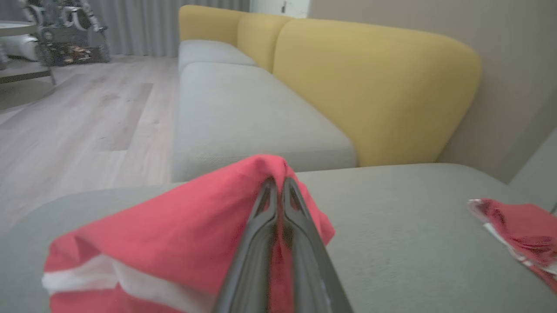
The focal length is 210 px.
Measured from the camera, the closer of the spot at pixel (238, 24) and the spot at pixel (309, 11) is the spot at pixel (309, 11).
In this image, the depth of the spot at pixel (430, 212) is roughly 0.390 metres.
The depth at the spot at pixel (497, 211) is 0.366 metres.
In the real scene, the spot at pixel (497, 211) and the spot at pixel (98, 14) are separated by 3.845 metres, point to point.
The estimated depth of the spot at pixel (444, 288) from the camera is 0.268 metres.
Measured point to point, the spot at pixel (430, 212) and the spot at pixel (238, 24) are 2.592 metres apart.
Out of the spot at pixel (98, 14) and the spot at pixel (435, 83), the one further from the camera is the spot at pixel (98, 14).
